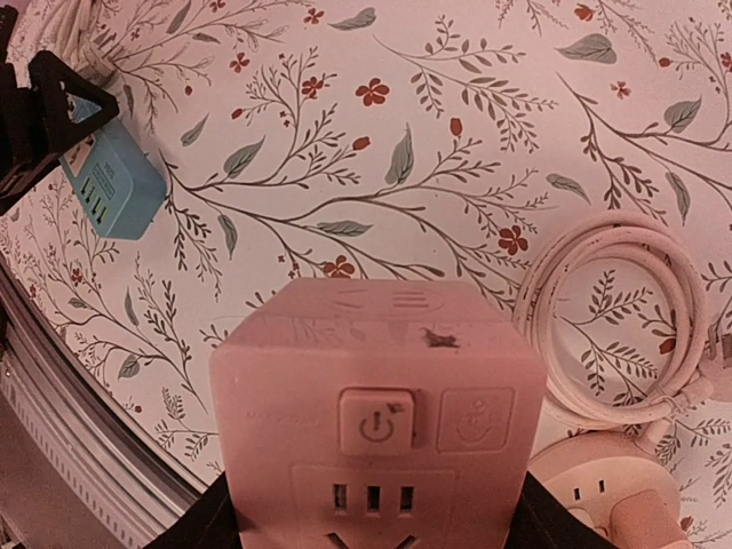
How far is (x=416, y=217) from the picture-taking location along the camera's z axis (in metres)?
0.19

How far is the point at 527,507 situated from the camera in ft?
0.21

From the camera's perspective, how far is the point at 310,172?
0.665 feet

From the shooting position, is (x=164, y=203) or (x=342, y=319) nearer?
(x=342, y=319)

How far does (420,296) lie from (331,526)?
5.7cm

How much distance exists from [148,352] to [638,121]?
33.3 cm

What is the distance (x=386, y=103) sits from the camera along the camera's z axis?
7.50 inches

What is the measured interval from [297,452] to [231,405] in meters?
0.01

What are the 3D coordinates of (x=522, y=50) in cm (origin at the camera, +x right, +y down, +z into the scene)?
(8.0, -11.5, 17.0)

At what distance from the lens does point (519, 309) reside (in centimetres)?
17.5

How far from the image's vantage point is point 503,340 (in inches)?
2.62

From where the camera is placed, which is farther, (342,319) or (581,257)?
(581,257)

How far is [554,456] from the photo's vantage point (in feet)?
0.54

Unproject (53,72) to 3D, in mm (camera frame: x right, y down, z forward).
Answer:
(-181, -115, 153)

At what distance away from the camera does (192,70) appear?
0.22 metres

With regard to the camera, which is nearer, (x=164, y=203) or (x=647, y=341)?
(x=647, y=341)

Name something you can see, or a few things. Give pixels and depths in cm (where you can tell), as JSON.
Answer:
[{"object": "coiled white cable", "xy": [607, 320]}, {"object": "pink cube-shaped socket block", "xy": [372, 378], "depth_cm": 6.1}]

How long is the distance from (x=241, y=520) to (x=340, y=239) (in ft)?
0.49
